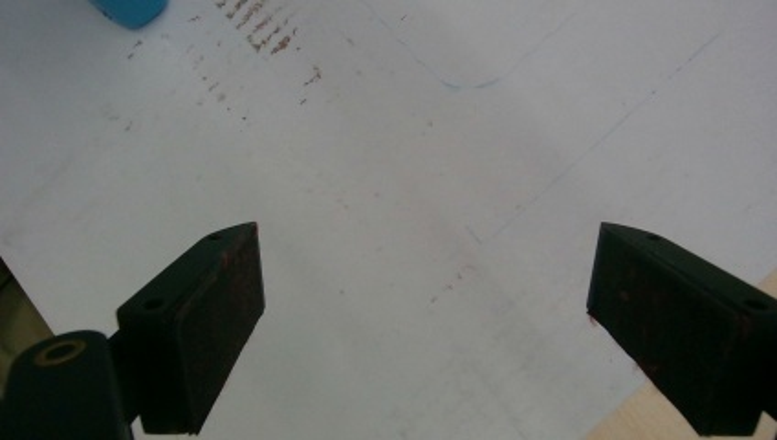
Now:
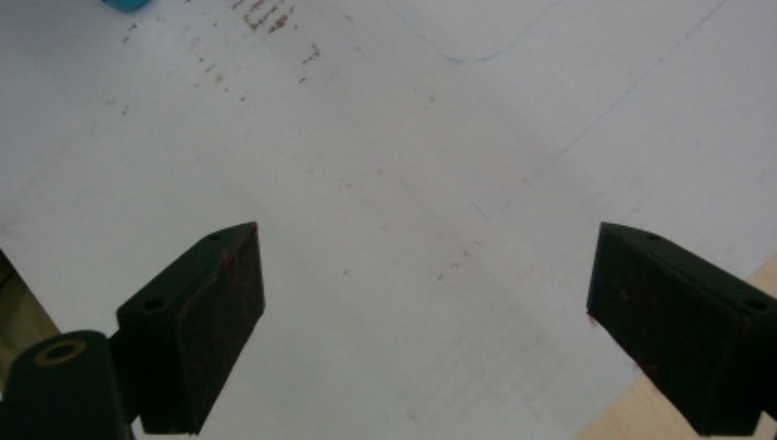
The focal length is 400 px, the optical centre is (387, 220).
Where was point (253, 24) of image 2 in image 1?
[257, 45]
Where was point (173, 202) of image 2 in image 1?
[173, 218]
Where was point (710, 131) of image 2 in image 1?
[698, 163]
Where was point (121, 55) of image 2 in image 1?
[126, 71]
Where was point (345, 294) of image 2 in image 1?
[341, 313]
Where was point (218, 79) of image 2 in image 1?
[221, 98]
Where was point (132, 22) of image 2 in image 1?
[137, 39]
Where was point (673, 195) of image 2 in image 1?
[661, 224]
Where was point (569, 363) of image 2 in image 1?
[556, 386]
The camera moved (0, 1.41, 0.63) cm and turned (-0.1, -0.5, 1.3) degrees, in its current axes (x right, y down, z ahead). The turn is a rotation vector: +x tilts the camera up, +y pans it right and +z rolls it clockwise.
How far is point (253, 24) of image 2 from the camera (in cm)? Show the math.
Match in image 1: (257, 45)
Lens distortion: small
With the camera's turn undone = (257, 45) rotated by (0.1, 0.5, -1.3) degrees = (257, 48)
Disparity in y = 48 - 24 = 24 px
Pixels from centre = 48 - 220 = -172 px
Depth = (focal length * move down - pixels from centre * move ahead) / disparity = (400 * 1.41 - (-172) * 0.63) / 24 = (564 - (-108.36)) / 24 = 672.36 / 24 = 28.0 cm
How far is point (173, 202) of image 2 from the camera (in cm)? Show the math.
Match in image 1: (173, 218)
Lens distortion: small
With the camera's turn undone = (173, 218) rotated by (0.1, 0.5, -1.3) degrees = (177, 222)
Disparity in y = 222 - 202 = 20 px
Pixels from centre = 222 - 220 = 2 px
Depth = (focal length * move down - pixels from centre * move ahead) / disparity = (400 * 1.41 - 2 * 0.63) / 20 = (564 - 1.26) / 20 = 562.74 / 20 = 28.1 cm
